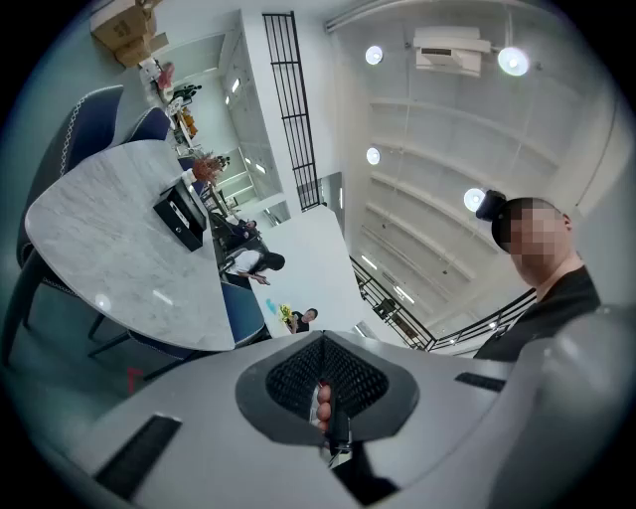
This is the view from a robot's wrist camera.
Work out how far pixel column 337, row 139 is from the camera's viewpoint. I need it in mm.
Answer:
Pixel column 337, row 139 has a depth from the camera of 4014mm.
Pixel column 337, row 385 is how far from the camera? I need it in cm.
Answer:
Relative to the camera, pixel column 337, row 385 sits at a depth of 8.4cm.
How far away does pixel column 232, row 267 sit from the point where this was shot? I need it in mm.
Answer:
The estimated depth of pixel column 232, row 267 from the camera is 1590mm.
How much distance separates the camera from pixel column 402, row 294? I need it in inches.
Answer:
The camera sees pixel column 402, row 294 at a depth of 252.7in.
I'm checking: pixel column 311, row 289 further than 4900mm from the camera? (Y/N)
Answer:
N
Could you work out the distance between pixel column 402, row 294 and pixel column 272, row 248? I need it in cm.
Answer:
A straight line from pixel column 402, row 294 to pixel column 272, row 248 would be 609.0cm long.
